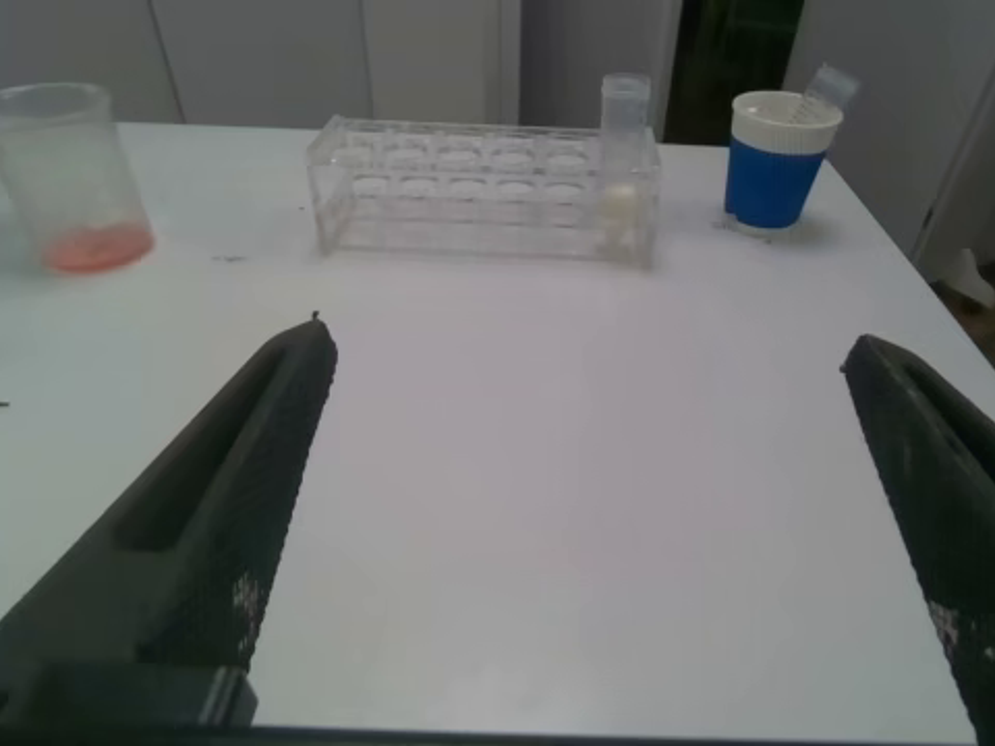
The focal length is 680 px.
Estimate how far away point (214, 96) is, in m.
1.36
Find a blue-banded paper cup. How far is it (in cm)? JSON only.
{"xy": [780, 135], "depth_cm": 46.7}
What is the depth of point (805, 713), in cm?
24.6
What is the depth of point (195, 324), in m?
0.41
